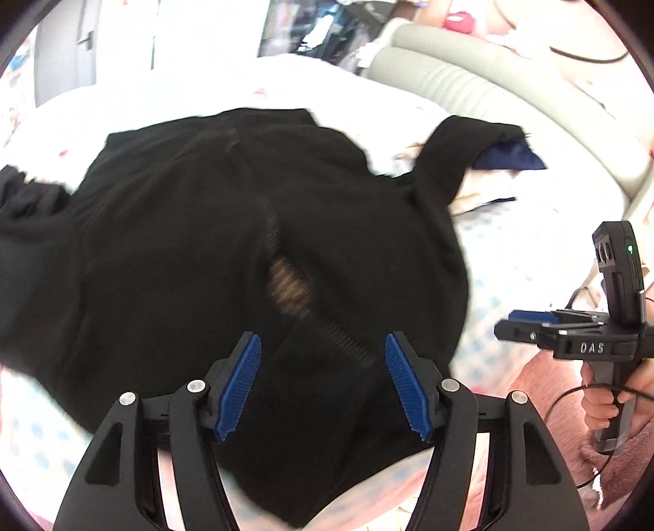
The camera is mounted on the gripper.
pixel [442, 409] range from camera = 0.064 m.
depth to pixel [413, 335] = 0.235 m.
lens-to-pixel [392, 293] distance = 0.256 m.
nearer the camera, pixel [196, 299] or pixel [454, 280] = Pixel [196, 299].
